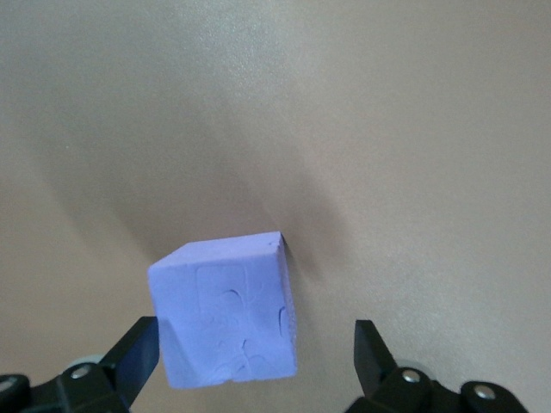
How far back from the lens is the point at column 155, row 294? 13.9 cm
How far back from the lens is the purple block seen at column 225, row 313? 13.6 cm
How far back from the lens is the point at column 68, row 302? 21.6 cm
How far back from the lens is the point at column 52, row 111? 20.6 cm
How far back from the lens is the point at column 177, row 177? 20.4 cm
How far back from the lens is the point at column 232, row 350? 13.7 cm
